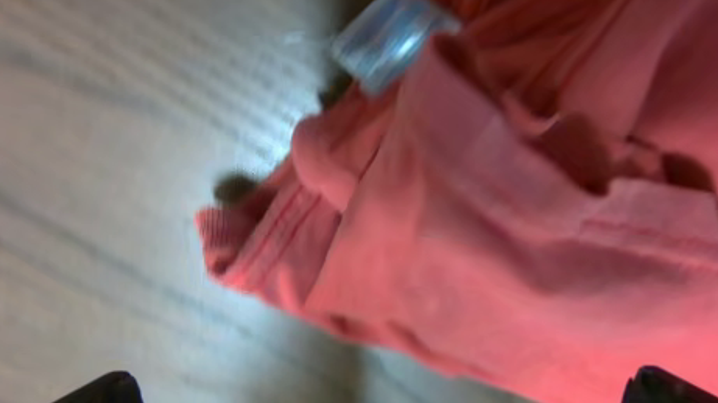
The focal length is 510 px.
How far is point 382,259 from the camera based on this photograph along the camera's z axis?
0.140 meters

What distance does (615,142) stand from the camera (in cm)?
11.9

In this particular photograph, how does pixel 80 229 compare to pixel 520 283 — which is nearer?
pixel 520 283

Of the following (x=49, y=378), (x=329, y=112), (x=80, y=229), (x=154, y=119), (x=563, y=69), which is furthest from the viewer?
(x=49, y=378)

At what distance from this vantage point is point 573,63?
115mm

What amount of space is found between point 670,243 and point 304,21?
0.122 metres

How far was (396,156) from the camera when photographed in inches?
4.73

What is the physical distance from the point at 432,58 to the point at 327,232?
0.253ft

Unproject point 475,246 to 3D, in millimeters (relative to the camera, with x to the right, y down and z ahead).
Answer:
(28, 11, 121)

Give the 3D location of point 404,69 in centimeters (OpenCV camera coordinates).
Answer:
(1.4, -4.1, 15.6)

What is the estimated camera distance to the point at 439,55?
0.334ft

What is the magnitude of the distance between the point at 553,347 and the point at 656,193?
0.060 m

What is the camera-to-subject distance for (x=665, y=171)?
0.419 feet

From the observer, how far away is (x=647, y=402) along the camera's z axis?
0.084 metres

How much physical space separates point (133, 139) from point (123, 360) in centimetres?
10.4

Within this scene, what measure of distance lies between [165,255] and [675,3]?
7.19 inches

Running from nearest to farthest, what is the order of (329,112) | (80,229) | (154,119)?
(329,112)
(154,119)
(80,229)

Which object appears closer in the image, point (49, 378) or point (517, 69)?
point (517, 69)

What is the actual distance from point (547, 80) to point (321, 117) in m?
0.065

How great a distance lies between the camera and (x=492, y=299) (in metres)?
0.137

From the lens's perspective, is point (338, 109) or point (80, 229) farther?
point (80, 229)

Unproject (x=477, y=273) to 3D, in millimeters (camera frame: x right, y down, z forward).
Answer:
(30, 18, 128)

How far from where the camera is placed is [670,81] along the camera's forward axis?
0.116 meters
